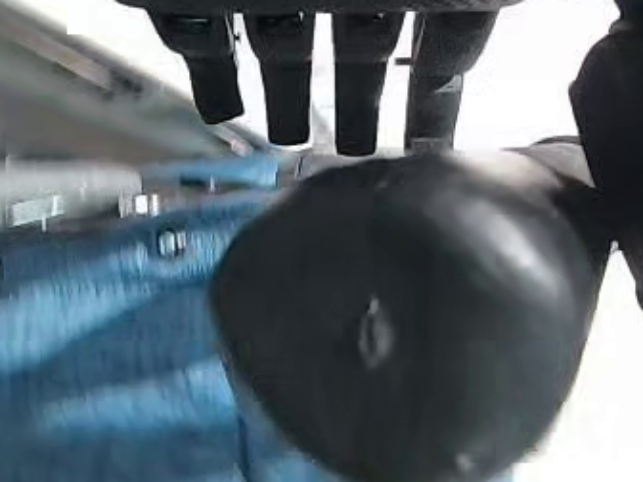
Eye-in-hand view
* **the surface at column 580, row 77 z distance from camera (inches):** 2.7
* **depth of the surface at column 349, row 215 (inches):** 2.7
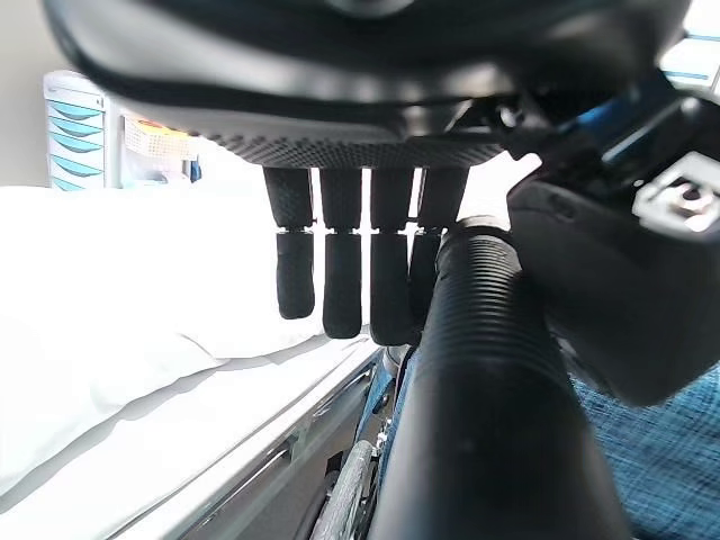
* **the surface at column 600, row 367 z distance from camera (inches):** 2.7
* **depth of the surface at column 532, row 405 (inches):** 1.7
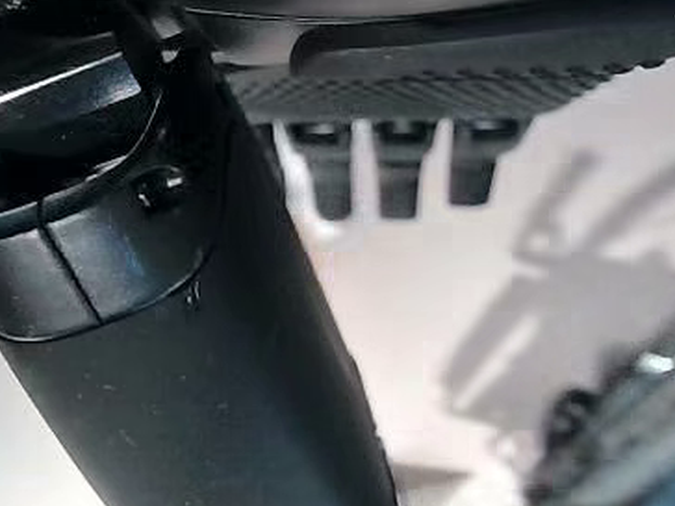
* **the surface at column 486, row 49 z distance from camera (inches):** 2.7
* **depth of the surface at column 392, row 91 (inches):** 3.3
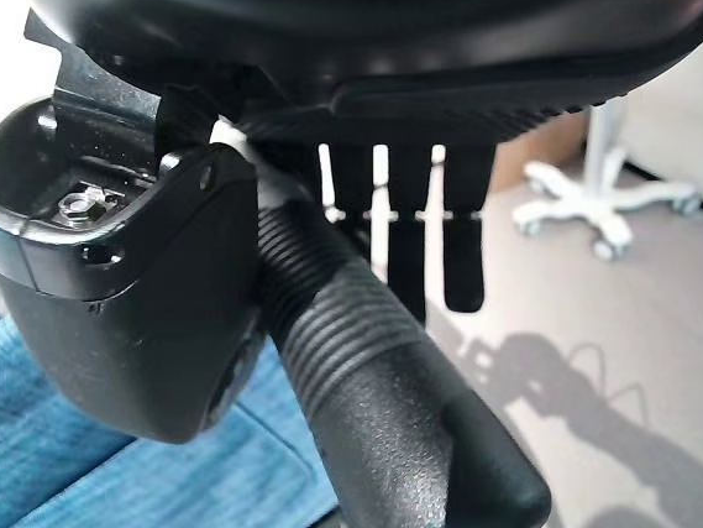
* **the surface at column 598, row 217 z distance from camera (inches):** 35.6
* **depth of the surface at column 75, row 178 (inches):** 2.3
